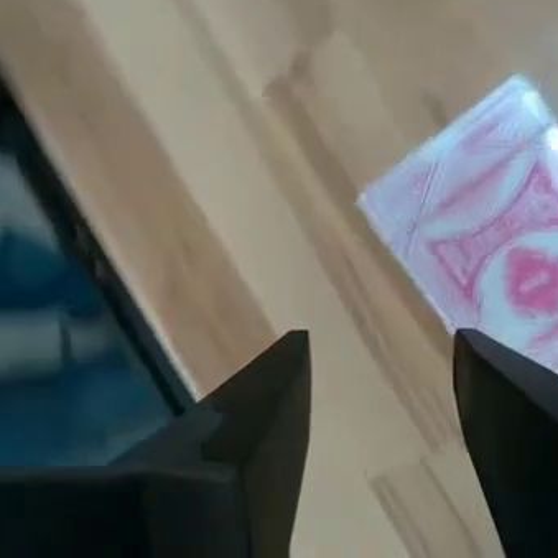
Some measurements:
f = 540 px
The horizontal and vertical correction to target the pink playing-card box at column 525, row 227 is 5.0 cm right and 0.6 cm up.
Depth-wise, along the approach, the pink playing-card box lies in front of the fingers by 6.9 cm.
